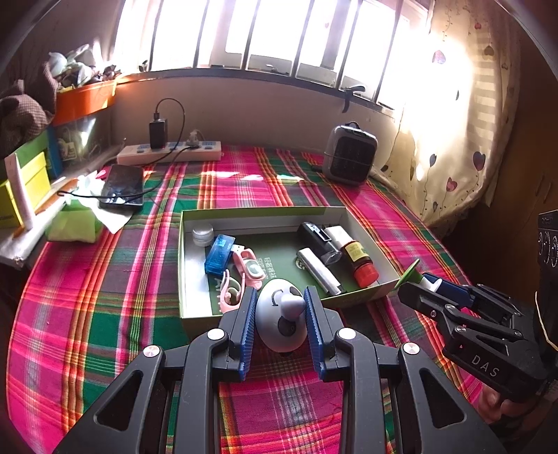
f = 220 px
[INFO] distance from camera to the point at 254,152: 53.3 centimeters.
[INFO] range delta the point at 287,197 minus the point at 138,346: 23.6 centimeters.
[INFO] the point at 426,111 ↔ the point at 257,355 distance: 78.5 centimeters.
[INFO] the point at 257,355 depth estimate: 17.0 centimeters.
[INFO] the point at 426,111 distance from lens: 48.5 centimeters.
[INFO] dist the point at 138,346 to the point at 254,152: 50.8 centimeters.
